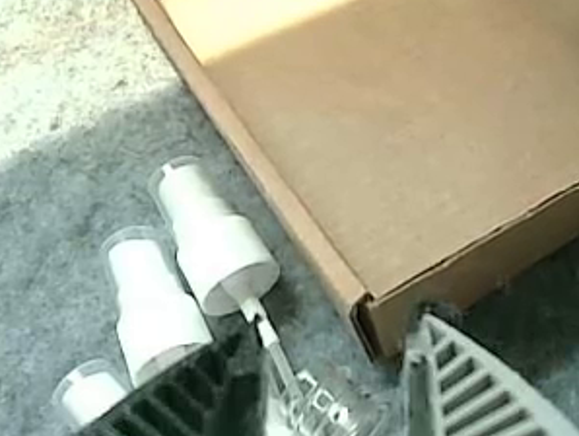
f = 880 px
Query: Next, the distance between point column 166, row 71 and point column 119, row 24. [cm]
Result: ~2.7 cm
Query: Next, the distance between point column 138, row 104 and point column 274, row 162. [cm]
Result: ~5.1 cm
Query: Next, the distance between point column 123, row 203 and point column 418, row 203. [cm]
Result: ~8.7 cm
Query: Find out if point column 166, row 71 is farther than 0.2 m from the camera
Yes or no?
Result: yes
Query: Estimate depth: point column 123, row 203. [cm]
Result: ~25.8 cm
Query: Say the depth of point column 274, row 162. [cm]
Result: ~25.0 cm
